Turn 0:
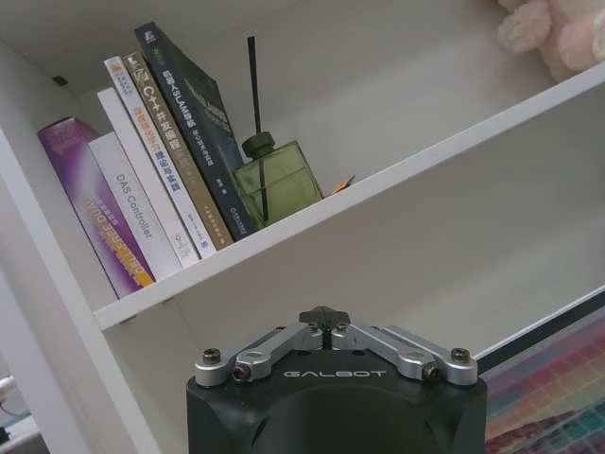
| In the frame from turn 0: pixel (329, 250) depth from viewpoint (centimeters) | 59.0 |
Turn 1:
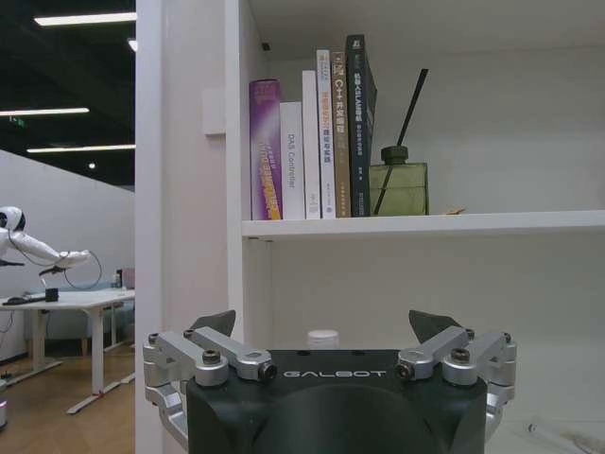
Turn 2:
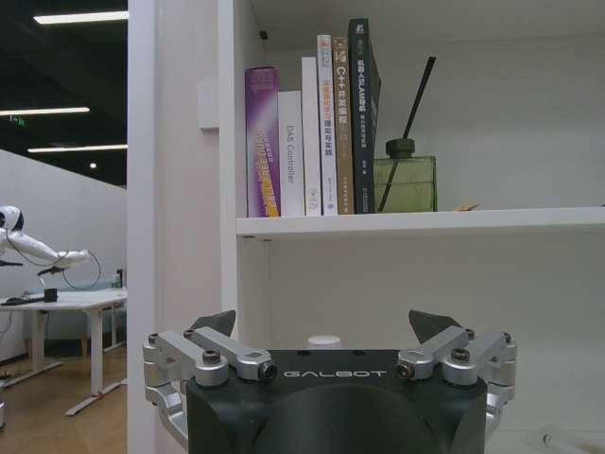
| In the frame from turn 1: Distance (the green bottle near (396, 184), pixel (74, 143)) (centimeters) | 704.5 |
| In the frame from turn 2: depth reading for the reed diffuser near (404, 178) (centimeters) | 51.8 |
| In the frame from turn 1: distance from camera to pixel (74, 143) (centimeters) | 620.3 |
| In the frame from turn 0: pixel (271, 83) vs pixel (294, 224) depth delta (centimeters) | 24.8 |
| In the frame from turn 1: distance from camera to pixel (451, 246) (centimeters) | 66.8 |
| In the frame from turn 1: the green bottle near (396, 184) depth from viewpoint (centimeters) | 55.3 |
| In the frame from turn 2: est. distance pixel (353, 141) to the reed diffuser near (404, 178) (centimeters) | 10.0 |
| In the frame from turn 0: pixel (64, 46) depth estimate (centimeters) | 46.8 |
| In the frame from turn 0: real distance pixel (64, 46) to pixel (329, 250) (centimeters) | 45.0 |
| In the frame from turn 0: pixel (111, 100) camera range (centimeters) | 39.1 |
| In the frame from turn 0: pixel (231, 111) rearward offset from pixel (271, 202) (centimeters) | 12.6 |
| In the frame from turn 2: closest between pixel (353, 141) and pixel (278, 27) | pixel (353, 141) |
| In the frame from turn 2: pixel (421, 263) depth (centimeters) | 63.6 |
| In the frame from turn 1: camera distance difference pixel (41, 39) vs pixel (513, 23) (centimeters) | 349.5 |
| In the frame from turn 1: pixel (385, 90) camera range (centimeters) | 69.0 |
